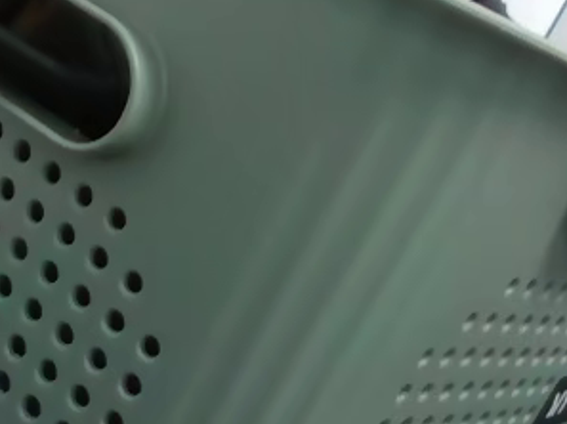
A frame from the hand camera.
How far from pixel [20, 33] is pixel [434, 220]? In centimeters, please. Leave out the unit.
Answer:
10.2
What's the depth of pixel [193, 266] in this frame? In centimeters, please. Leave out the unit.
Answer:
23.9
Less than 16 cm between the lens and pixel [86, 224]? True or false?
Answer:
False.
